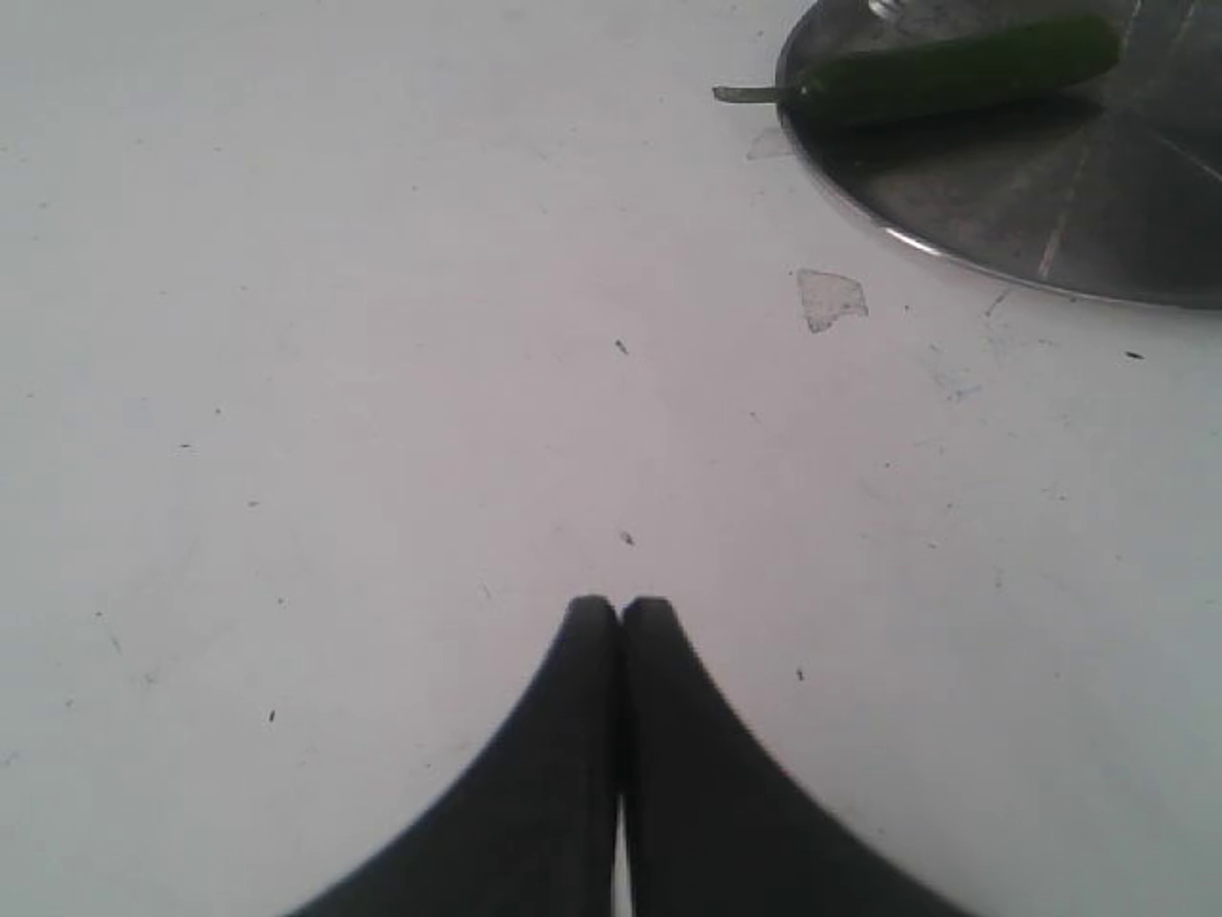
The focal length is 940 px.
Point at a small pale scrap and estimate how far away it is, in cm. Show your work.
Location: (833, 298)
Endpoints: (801, 302), (861, 289)
Apparent size = sqrt((861 - 801)^2 + (302 - 289)^2) = 61 px
Physical size: about 2.0 cm
Distance from the camera = focal length * physical size / apparent size = 940 * 2.0 / 61 = 30.8 cm
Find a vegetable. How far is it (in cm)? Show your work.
Location: (946, 71)
Endpoints: (779, 105), (1121, 44)
Apparent size = sqrt((1121 - 779)^2 + (105 - 44)^2) = 347 px
Physical size: about 12.7 cm
Distance from the camera = focal length * physical size / apparent size = 940 * 12.7 / 347 = 34.4 cm
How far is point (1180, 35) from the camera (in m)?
0.38
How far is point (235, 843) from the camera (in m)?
0.20
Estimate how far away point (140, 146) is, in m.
0.42
